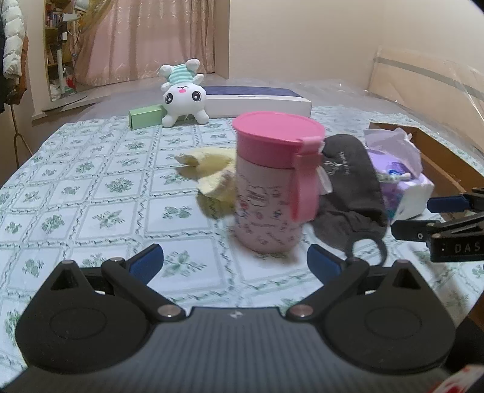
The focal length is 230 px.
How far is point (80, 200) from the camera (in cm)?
30.7
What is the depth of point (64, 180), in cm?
35.3
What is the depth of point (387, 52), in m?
1.29
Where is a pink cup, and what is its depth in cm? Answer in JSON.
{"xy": [278, 146], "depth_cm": 18.1}
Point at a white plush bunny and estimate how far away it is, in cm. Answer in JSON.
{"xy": [184, 97], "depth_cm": 55.2}
